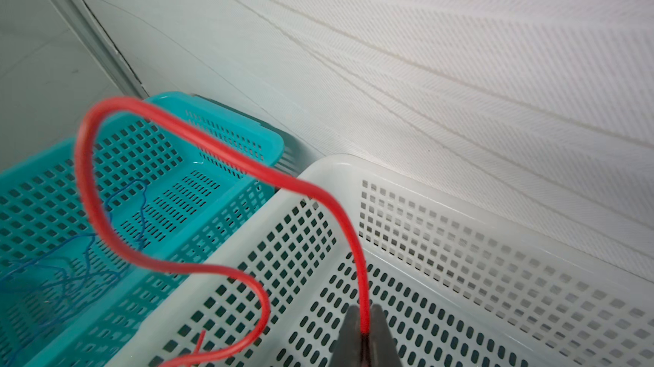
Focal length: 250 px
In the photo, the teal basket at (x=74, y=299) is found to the left of the gripper.
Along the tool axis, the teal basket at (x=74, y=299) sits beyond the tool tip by 14.0 cm.
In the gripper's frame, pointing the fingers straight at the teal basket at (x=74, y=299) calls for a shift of 32.8 cm left and 16.1 cm down.
